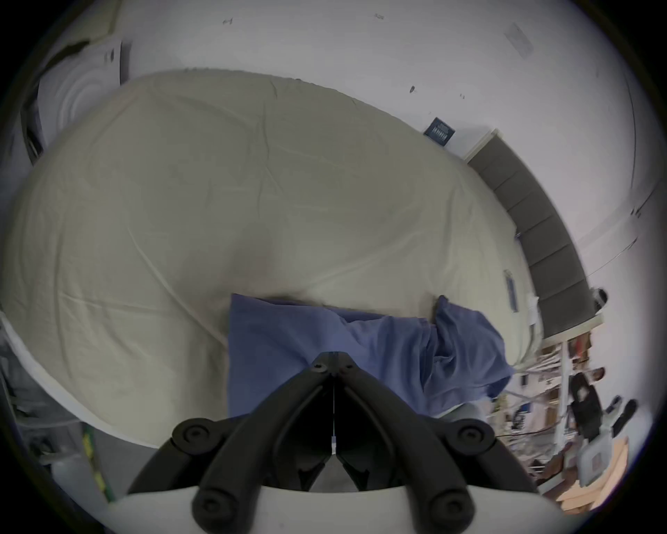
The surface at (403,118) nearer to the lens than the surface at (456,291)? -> No
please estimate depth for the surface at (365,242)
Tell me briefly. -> Approximately 27.4 centimetres.
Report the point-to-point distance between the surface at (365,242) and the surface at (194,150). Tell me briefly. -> Close to 30.2 centimetres.
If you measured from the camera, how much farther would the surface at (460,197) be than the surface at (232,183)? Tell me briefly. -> Estimated 34.7 centimetres.
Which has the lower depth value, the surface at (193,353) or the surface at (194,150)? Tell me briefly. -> The surface at (193,353) is nearer the lens.
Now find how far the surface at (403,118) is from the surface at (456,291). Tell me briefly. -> It comes to 102.0 centimetres.
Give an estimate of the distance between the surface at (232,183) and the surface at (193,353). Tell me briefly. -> They're about 20.7 centimetres apart.
